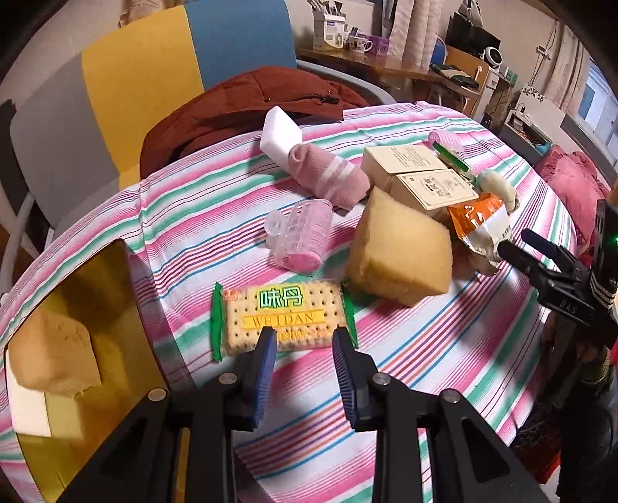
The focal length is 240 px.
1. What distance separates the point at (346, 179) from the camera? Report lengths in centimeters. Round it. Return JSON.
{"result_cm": 23}
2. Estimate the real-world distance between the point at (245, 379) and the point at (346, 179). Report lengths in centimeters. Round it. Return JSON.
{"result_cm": 21}
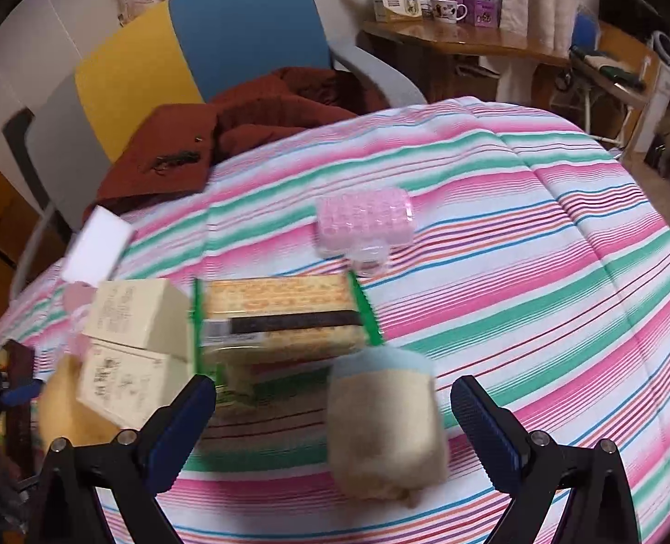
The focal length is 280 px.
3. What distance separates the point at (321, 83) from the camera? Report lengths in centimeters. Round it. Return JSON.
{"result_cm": 61}
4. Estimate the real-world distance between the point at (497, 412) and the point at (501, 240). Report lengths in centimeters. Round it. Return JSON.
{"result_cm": 15}
